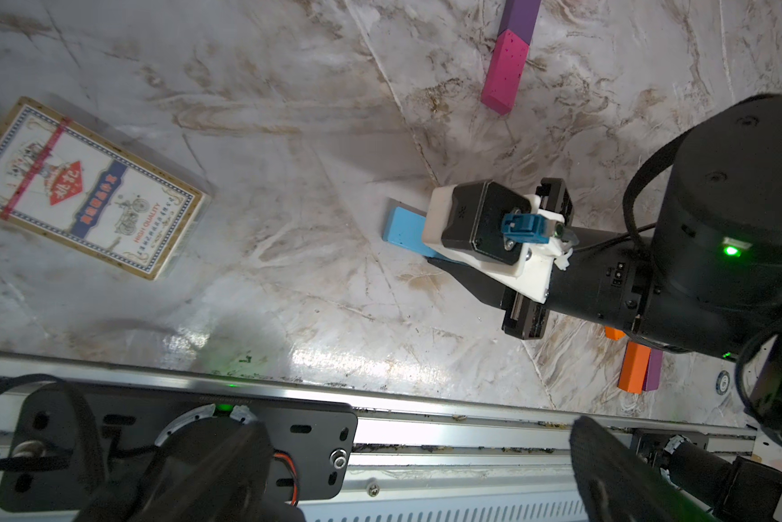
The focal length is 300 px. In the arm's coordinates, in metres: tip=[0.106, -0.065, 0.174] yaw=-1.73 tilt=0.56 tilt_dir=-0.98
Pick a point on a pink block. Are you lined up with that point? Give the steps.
Pink block: at (511, 48)
Spot straight below the gripper: (333, 308)
Gap right in the picture ≈ 0.163 m
Gap up in the picture ≈ 0.213 m
Picture right, in the arm's axes = (cos(yaw), sin(yaw)) = (cos(-1.73), sin(-1.73)) = (-0.159, -0.987)
Picture up, in the arm's axes = (-sin(yaw), cos(yaw)) = (0.987, -0.159)
Move = gap right × picture right + gap up × picture up = 0.163 × (-0.159, -0.987) + 0.213 × (0.987, -0.159) = (0.184, -0.195) m
New position = tip + move = (0.106, -0.065) + (0.184, -0.195) = (0.290, -0.260) m
Distance to move = √(0.184² + (-0.195)²) = 0.268 m
Lined up (within 0.02 m)? 0.268 ≥ 0.02, so no
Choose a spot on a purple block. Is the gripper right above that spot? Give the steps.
Purple block: at (511, 20)
Spot straight below the gripper: (333, 308)
Gap right in the picture ≈ 0.164 m
Gap up in the picture ≈ 0.236 m
Picture right, in the arm's axes = (cos(yaw), sin(yaw)) = (cos(-1.73), sin(-1.73)) = (-0.159, -0.987)
Picture up, in the arm's axes = (-sin(yaw), cos(yaw)) = (0.987, -0.159)
Move = gap right × picture right + gap up × picture up = 0.164 × (-0.159, -0.987) + 0.236 × (0.987, -0.159) = (0.207, -0.199) m
New position = tip + move = (0.106, -0.065) + (0.207, -0.199) = (0.313, -0.264) m
Distance to move = √(0.207² + (-0.199)²) = 0.287 m
Lined up (within 0.02 m)? 0.287 ≥ 0.02, so no
